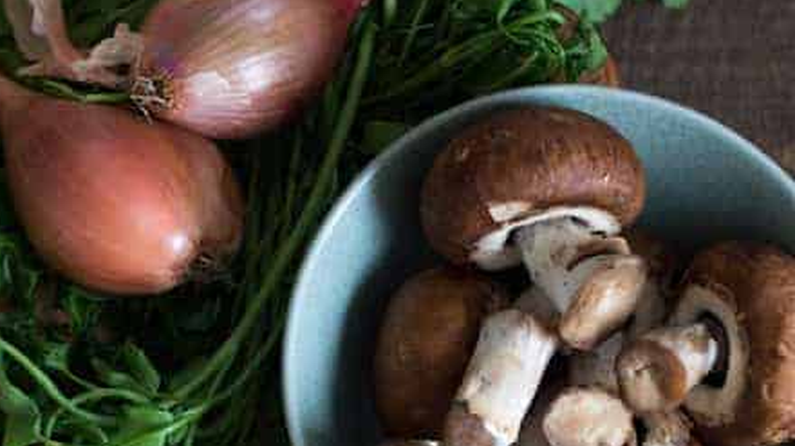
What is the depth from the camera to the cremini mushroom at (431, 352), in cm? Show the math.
Edges: (466, 271), (385, 431)
Physical size across the view ≈ 4.4 cm
Size in pixels = √((466 - 385)² + (431 - 271)²) = 179 px
Focal length ≈ 4230 px
Distance from the camera = focal length × physical size / size in pixels = 4230 × 4.4 / 179 = 104.0 cm
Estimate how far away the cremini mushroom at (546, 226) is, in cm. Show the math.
Edges: (567, 109), (567, 348)
Physical size across the view ≈ 5.7 cm
Size in pixels = 348 - 109 = 239 px
Distance from the camera = focal length × physical size / size in pixels = 4230 × 5.7 / 239 = 100.9 cm
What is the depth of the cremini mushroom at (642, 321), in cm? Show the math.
Edges: (659, 237), (585, 386)
Physical size across the view ≈ 4.0 cm
Size in pixels = √((659 - 585)² + (386 - 237)²) = 166 px
Distance from the camera = focal length × physical size / size in pixels = 4230 × 4.0 / 166 = 101.9 cm
